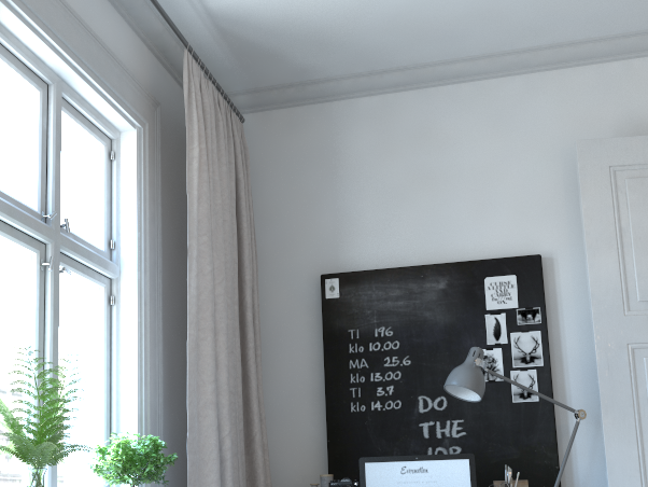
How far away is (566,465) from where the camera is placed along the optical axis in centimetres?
394

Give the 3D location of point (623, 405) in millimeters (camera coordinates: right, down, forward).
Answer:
(1168, 637, 3805)

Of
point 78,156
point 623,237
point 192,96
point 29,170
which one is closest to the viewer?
point 29,170

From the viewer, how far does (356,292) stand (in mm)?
4250

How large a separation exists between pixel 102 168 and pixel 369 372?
144 centimetres

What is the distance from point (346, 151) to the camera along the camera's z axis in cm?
449

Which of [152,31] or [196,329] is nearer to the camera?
[196,329]

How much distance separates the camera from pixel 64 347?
10.4ft

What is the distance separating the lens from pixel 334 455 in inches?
161

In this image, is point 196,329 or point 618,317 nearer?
point 196,329

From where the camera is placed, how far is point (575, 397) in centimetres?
401

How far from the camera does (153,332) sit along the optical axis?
362 cm

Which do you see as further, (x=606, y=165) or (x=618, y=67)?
(x=618, y=67)

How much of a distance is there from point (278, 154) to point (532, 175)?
1.16 m

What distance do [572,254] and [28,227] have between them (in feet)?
7.63

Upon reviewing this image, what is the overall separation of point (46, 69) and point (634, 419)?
8.38 ft

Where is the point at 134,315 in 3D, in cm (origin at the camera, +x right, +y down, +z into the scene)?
(-71, 27, 353)

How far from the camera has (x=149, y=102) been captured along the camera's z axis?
3830 millimetres

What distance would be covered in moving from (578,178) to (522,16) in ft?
2.28

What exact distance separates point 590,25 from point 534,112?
1.38 feet

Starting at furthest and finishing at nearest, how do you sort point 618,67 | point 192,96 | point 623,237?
1. point 618,67
2. point 623,237
3. point 192,96

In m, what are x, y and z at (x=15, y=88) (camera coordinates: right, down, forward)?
(-0.99, -0.50, 3.04)

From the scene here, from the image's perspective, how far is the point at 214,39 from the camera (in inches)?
160
